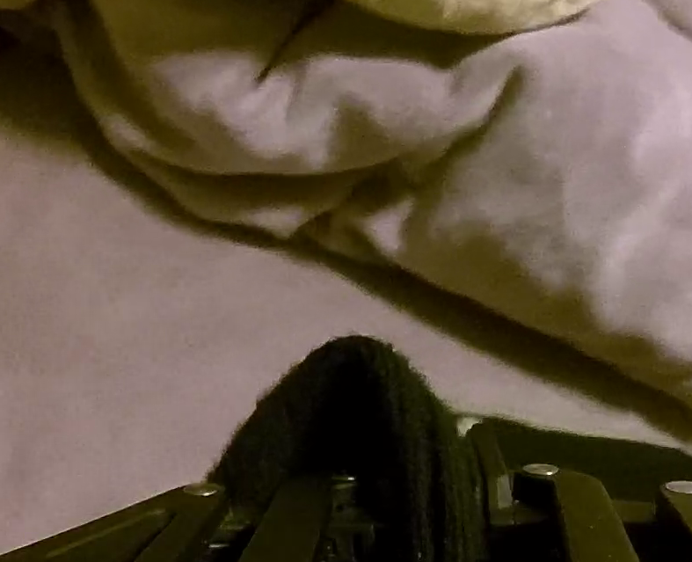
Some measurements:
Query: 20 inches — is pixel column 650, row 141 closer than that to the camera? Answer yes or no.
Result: Yes.
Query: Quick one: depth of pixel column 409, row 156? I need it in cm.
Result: I'd say 28.5 centimetres.
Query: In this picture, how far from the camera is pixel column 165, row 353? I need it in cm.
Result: Depth: 25.8 centimetres.
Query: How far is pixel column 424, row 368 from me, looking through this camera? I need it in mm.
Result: Maybe 299 millimetres.
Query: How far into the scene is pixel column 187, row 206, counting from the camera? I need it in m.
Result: Around 0.308 metres.
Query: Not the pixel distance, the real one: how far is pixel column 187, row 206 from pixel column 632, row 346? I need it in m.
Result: Best guess: 0.221 metres.
